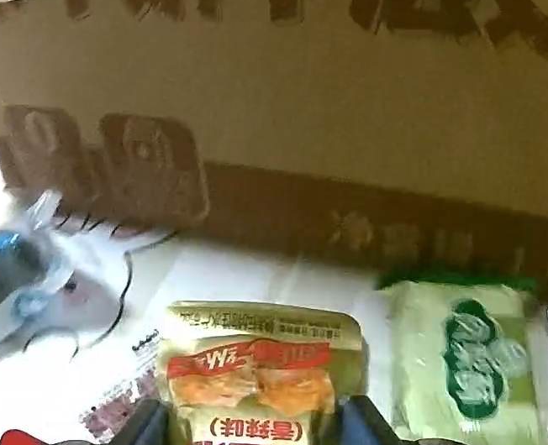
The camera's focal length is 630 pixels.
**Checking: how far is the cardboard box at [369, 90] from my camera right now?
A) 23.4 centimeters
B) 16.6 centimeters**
B

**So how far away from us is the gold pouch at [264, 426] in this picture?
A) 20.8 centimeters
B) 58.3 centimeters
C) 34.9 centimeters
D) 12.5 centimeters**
D

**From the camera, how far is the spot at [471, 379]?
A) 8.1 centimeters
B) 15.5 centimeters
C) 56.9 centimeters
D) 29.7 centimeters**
B

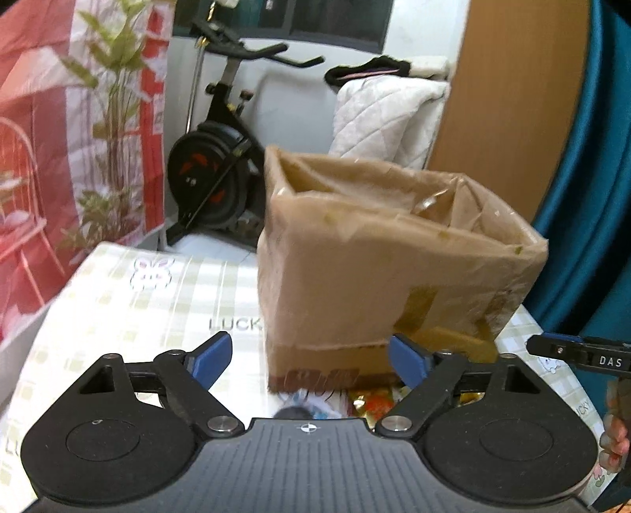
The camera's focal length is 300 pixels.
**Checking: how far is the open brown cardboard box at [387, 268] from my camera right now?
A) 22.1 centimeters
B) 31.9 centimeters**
A

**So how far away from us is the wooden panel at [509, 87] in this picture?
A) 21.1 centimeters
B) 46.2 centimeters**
B

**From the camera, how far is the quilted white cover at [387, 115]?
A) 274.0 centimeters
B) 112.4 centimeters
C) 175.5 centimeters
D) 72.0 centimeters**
D

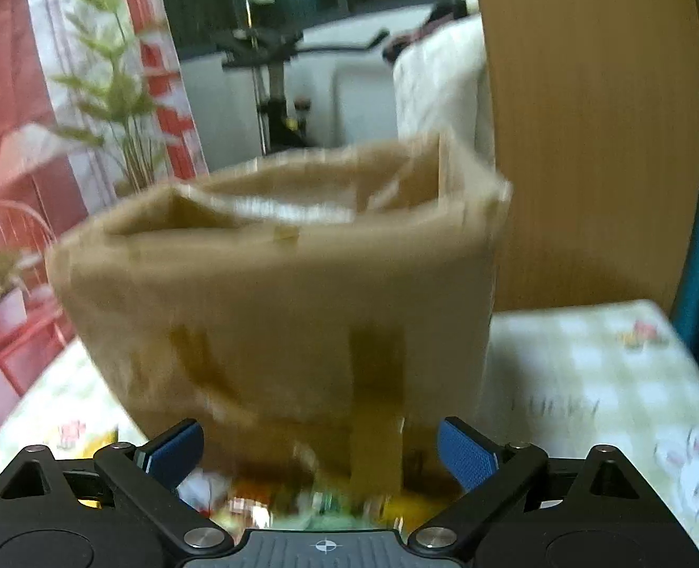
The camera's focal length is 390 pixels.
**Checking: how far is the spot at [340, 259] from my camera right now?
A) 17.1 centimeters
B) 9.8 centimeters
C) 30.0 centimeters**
A

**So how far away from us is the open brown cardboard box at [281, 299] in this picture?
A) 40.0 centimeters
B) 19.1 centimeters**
B

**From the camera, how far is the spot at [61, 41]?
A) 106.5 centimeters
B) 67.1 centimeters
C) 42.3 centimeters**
B

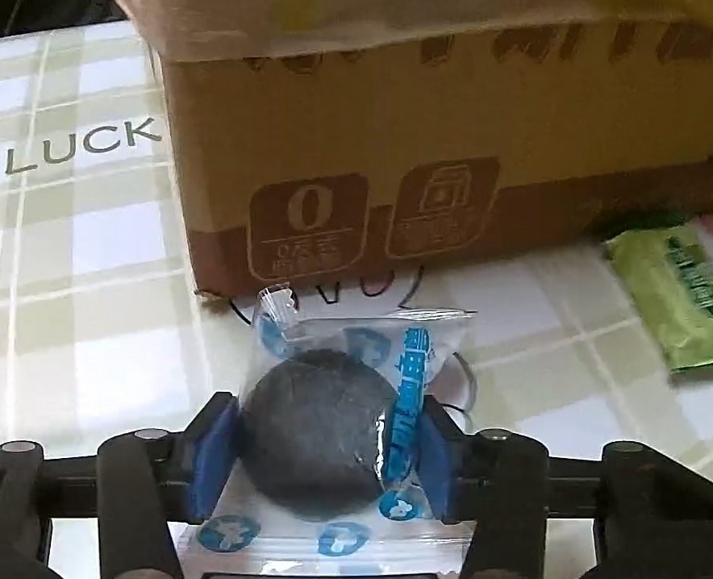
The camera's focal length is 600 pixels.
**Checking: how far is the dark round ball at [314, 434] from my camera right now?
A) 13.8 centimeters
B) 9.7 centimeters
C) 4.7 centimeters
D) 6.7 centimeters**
A

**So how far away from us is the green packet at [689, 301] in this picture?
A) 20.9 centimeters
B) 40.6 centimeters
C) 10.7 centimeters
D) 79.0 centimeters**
A

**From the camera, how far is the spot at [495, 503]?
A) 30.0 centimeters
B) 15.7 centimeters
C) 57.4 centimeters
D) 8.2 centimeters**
D

